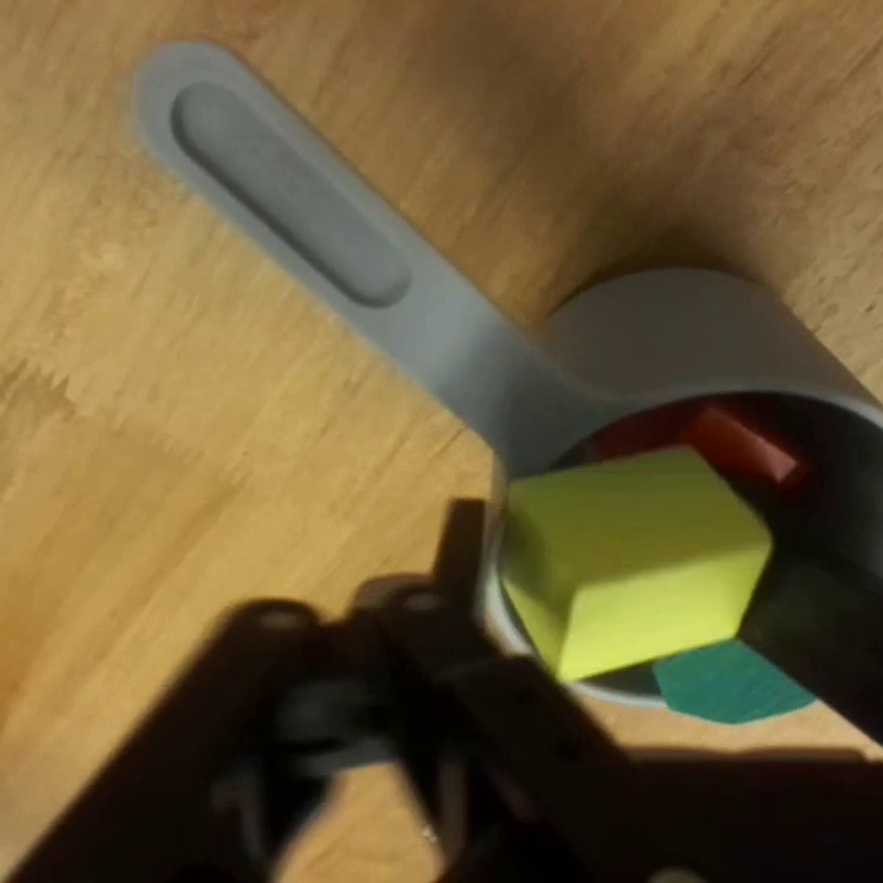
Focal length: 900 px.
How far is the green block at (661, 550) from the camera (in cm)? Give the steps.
Actual size ≈ 4.5 cm
Endpoints: (505, 590), (765, 525)
Size in pixels = √((765 − 505)² + (590 − 525)²) = 268 px
Depth = focal length × actual size ÷ size in pixels = 900 × 4.5 ÷ 268 = 15.1 cm
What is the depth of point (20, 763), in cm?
30.6
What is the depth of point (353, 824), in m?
0.34
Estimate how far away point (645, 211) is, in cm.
19.1
